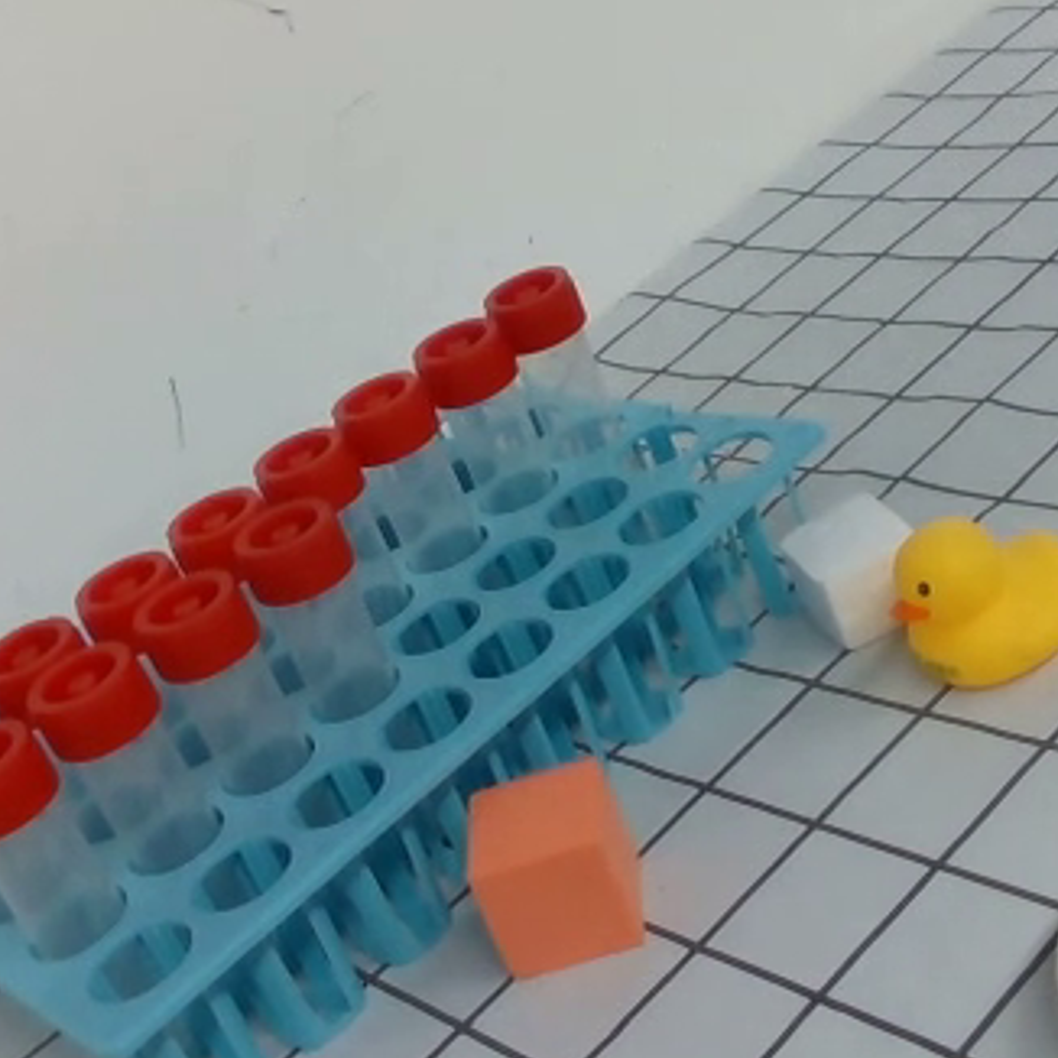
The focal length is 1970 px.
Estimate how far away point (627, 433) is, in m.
0.62
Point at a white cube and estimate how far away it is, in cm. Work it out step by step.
Position in the image: (842, 553)
Opposite edges: (822, 514), (894, 626)
Span in pixels = √((894 − 822)² + (626 − 514)²) = 133 px
Real span ≈ 3.9 cm
Depth = focal length × real span ÷ span in pixels = 1970 × 3.9 ÷ 133 = 57.8 cm
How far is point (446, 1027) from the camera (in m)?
0.49
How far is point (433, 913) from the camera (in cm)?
51.9
